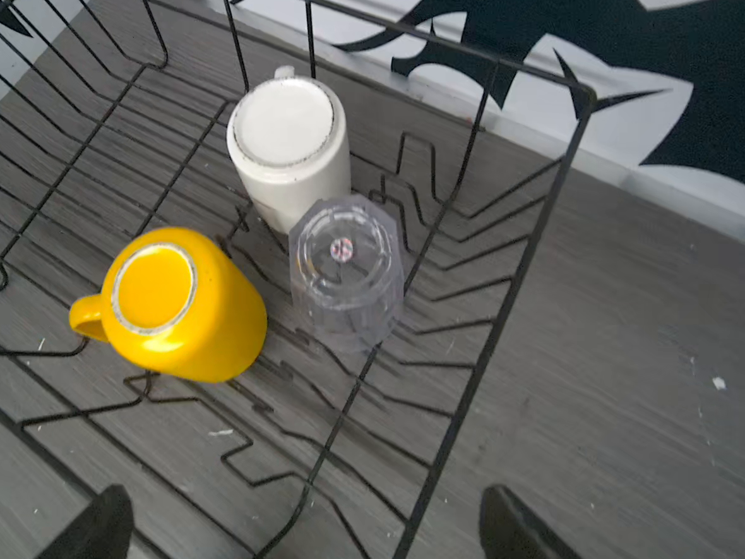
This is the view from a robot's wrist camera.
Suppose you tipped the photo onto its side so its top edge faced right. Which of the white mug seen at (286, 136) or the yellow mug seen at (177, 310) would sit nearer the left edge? the yellow mug
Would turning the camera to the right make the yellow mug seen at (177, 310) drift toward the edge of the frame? yes
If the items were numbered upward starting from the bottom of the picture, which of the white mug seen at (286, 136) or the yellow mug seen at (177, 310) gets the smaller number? the yellow mug
